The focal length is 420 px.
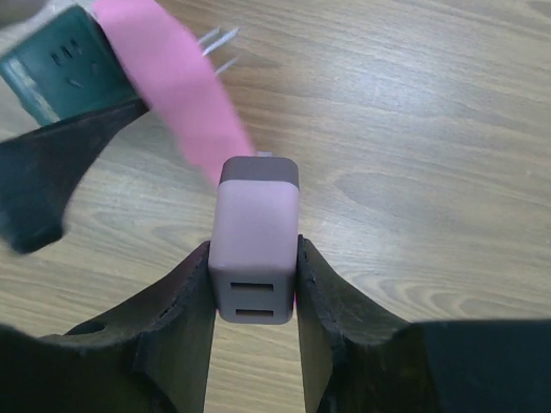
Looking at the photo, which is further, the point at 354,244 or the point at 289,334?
the point at 289,334

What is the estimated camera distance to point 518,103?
279 mm

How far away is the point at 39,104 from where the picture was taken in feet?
0.654

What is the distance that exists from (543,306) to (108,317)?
0.340m

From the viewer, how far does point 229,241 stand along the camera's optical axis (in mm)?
123

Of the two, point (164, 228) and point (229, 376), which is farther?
point (229, 376)

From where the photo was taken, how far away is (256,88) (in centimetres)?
27.8

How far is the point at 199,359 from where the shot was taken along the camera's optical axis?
0.379ft

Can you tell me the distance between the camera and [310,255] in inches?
4.90

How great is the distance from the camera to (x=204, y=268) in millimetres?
123

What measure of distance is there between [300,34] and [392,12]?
2.40 inches

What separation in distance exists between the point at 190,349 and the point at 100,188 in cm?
22.4

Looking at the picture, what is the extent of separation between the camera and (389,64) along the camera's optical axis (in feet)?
0.894

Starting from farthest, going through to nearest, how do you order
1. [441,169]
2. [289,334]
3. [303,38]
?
[289,334], [441,169], [303,38]

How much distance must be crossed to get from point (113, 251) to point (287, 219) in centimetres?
22.5

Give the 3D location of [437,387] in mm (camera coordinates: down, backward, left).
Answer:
(15, -34, -13)

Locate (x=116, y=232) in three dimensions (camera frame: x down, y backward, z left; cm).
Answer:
(1.9, -30.6, 11.8)

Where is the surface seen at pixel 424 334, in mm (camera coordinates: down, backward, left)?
(11, -36, -13)

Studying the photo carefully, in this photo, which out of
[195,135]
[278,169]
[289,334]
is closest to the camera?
[278,169]

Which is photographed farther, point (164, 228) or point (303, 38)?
point (164, 228)

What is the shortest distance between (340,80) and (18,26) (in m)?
0.217

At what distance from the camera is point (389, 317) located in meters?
0.081

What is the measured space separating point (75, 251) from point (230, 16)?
8.05 inches
